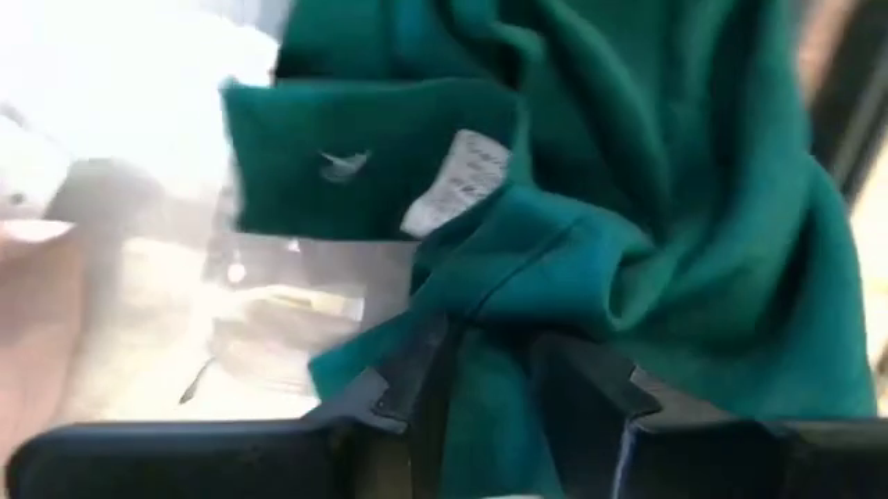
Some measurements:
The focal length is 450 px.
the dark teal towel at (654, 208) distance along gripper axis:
1.5 centimetres.
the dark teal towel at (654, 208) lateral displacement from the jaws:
Right by 4.1 centimetres.
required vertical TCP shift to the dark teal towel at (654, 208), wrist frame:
Up by 2.6 centimetres.
